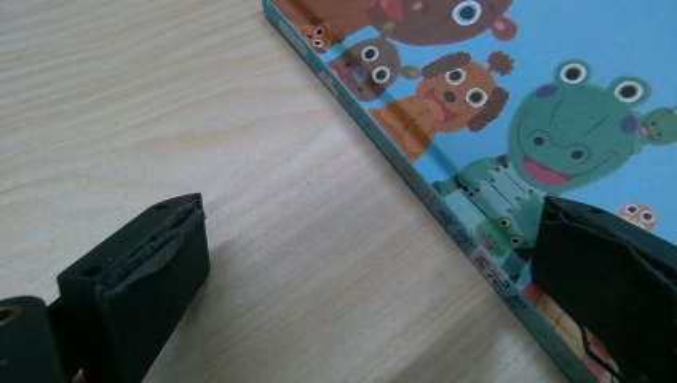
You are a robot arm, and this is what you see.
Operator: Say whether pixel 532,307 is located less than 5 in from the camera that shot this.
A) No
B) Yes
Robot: B)
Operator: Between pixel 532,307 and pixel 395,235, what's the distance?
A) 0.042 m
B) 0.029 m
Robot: A)
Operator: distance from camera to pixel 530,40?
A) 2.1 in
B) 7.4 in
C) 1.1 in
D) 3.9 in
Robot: D)
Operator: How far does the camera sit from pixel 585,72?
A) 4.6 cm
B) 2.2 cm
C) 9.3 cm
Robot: C)
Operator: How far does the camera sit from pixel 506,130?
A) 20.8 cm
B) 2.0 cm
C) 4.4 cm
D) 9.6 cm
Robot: D)
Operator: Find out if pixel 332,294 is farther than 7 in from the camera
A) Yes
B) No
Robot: B)
